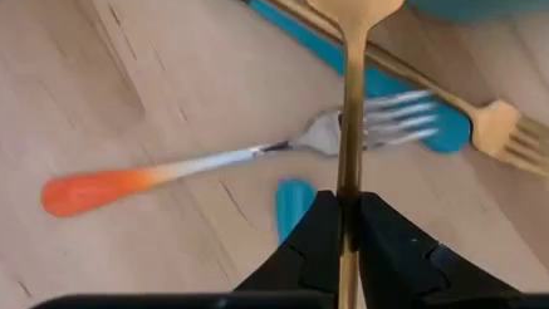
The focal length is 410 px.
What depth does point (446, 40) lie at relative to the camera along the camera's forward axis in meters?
0.17

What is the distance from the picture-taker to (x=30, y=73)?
0.617 feet

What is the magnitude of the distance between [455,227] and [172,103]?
0.450 ft

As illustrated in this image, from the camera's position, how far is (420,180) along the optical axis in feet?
0.58

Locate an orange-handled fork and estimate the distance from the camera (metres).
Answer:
(195, 166), 0.182 metres

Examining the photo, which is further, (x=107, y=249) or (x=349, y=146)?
(x=107, y=249)

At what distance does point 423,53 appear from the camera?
175 millimetres

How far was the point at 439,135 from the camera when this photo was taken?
0.17 m

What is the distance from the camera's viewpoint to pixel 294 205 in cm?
17.8

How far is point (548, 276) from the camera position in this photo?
0.571 ft

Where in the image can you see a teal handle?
[295, 32]

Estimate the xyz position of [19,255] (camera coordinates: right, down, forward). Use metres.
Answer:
(-0.111, 0.044, 0.191)

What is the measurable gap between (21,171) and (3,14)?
0.07 metres

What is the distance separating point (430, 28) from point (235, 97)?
92 millimetres

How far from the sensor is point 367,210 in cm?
9.3

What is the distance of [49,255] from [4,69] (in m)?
0.08

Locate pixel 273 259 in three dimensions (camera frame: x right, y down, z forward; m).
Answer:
(0.000, 0.018, 0.070)

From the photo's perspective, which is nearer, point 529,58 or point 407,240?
point 407,240

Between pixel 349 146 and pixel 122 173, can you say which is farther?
pixel 122 173
